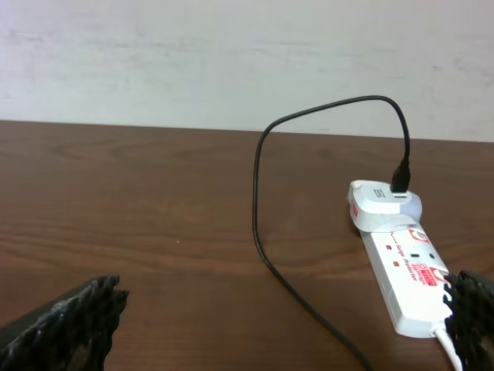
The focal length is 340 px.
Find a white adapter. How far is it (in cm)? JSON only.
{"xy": [386, 211], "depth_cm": 33.6}
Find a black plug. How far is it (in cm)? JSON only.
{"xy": [401, 173], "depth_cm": 35.0}
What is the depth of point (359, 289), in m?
0.31
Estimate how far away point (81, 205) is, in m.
0.40
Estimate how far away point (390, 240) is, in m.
0.34
